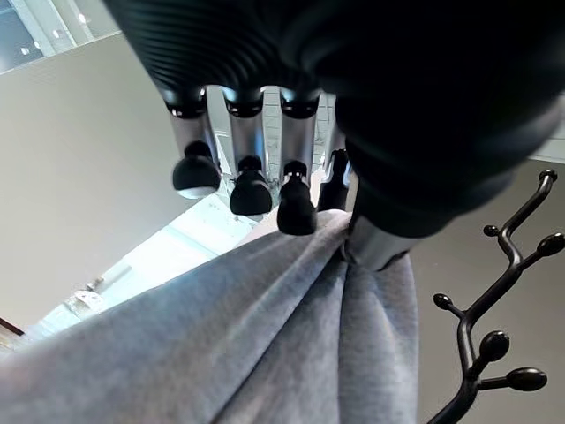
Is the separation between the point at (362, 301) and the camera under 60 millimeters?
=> no
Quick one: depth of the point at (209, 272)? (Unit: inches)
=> The z-distance from the camera to the point at (209, 272) is 3.6 inches.
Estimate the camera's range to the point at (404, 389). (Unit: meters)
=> The z-distance from the camera to the point at (404, 389) is 0.085 meters.
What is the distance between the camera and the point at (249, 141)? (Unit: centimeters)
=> The distance between the lens and the point at (249, 141) is 12.7 centimeters.
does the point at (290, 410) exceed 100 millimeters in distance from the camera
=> no
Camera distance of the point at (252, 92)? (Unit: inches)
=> The distance from the camera to the point at (252, 92) is 4.2 inches.
